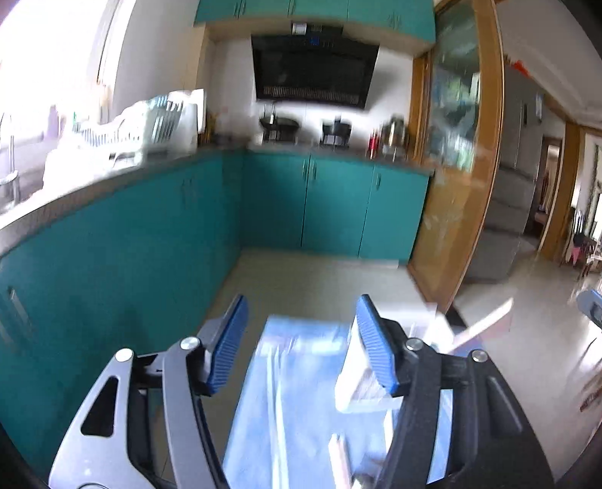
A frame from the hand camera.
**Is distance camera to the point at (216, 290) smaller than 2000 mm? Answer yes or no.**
yes

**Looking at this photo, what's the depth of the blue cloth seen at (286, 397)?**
roughly 335 mm

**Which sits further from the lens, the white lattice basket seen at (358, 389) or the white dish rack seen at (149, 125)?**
the white dish rack

